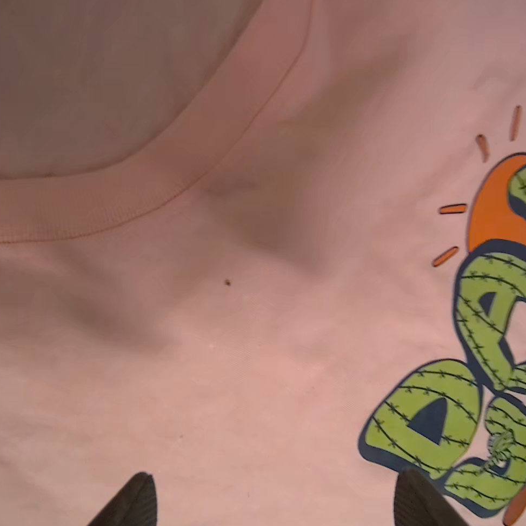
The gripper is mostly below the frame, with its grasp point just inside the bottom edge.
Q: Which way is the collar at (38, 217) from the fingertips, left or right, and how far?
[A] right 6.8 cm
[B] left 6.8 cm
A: [B] left 6.8 cm
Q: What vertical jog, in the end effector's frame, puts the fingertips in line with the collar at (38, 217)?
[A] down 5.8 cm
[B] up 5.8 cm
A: [B] up 5.8 cm
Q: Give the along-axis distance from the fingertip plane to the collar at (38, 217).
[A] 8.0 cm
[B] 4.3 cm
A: [B] 4.3 cm
